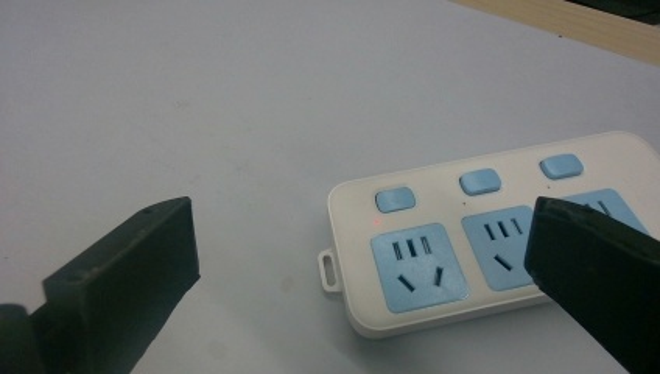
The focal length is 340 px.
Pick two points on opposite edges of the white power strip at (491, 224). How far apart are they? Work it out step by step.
Actual size ≈ 7.2 cm
Edges: (479, 158), (507, 308)
Size in the image = √((507 - 479)² + (308 - 158)²) = 153 px
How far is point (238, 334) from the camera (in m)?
0.16
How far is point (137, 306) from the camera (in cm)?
6.8
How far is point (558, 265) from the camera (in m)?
0.08
